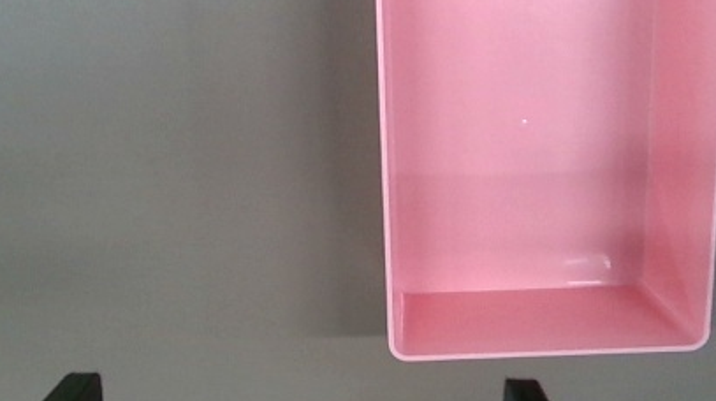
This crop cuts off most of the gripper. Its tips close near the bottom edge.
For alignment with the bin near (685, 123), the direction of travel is right.
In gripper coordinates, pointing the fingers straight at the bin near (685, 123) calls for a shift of 26.8 centimeters right and 3.3 centimeters up.
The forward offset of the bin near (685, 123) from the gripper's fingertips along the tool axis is 36.0 centimeters.
